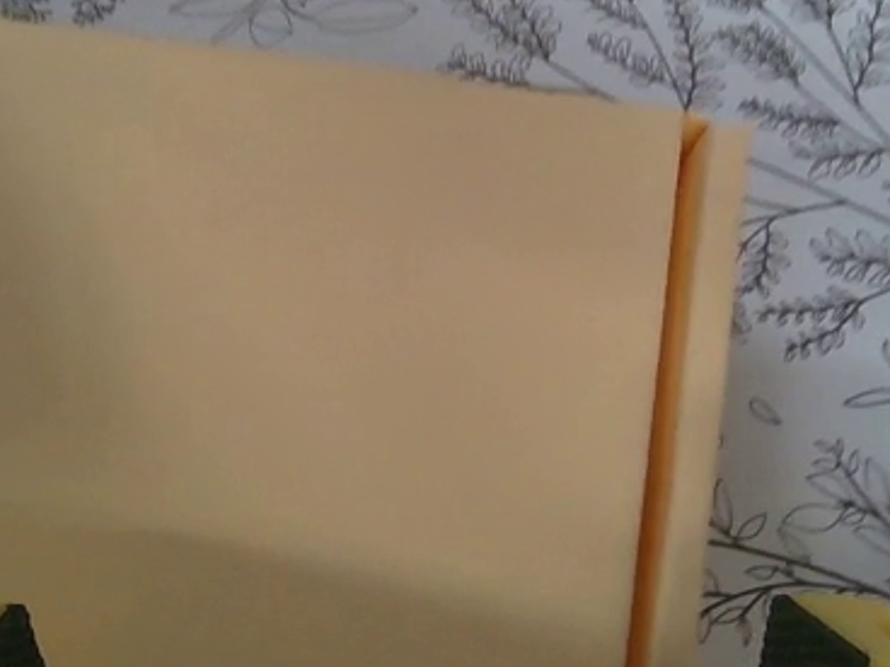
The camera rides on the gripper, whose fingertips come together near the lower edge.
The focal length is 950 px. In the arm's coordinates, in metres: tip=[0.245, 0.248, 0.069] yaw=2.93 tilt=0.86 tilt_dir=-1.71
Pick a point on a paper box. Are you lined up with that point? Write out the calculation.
Paper box: at (216, 334)
Going straight down, the gripper lands at: (417, 652)
Error right in the image ≈ -0.025 m
Error up in the image ≈ 0.040 m
Image right, in the arm's axes = (cos(yaw), sin(yaw)) = (cos(2.93), sin(2.93)) = (-0.978, 0.210)
Image up, in the arm's axes = (-sin(yaw), cos(yaw)) = (-0.210, -0.978)
Move = error right * image right + error up * image up = -0.025 * (-0.978, 0.210) + 0.040 * (-0.210, -0.978) = (0.016, -0.044) m
Target = tip + move = (0.245, 0.248) + (0.016, -0.044) = (0.261, 0.204) m
Length of the move = sqrt(0.016^2 + (-0.044)^2) = 0.047 m
Lined up (within 0.02 m)? 0.047 >= 0.02, so no
